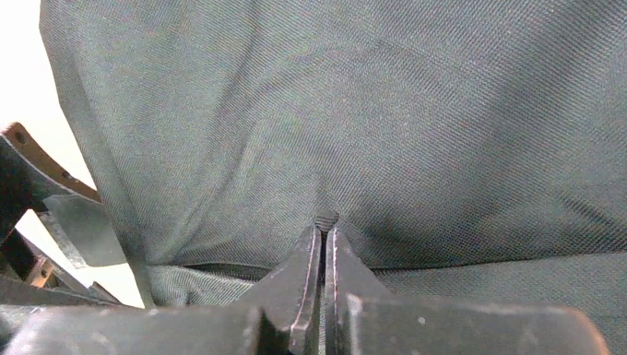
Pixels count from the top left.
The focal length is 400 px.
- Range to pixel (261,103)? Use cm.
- 17.2 cm
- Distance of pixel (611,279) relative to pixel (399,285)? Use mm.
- 73 mm
